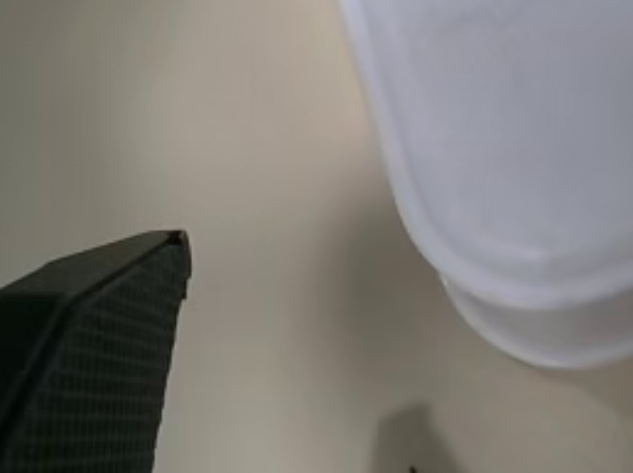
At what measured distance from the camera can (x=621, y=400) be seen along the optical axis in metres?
0.12

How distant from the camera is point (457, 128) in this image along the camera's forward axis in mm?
103

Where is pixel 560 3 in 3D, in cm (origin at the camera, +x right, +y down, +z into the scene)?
(2.8, -2.7, 10.6)

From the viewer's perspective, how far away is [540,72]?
10.3 centimetres

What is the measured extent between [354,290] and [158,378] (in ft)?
0.16

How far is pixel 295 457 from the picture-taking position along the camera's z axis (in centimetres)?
12.9

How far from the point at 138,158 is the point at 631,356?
85mm

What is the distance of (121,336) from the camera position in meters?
0.08

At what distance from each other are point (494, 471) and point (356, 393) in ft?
0.07

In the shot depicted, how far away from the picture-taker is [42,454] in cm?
6.9

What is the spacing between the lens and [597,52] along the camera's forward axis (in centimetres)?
10.2

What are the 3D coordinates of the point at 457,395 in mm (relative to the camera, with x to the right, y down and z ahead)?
(18, 20, 125)

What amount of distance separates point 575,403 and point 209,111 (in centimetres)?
7.7

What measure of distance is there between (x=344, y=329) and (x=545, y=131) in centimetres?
4.6

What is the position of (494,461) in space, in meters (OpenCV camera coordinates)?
(0.022, 0.028, 0.120)

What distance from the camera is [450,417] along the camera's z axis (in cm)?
12.4

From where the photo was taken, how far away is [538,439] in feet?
0.39
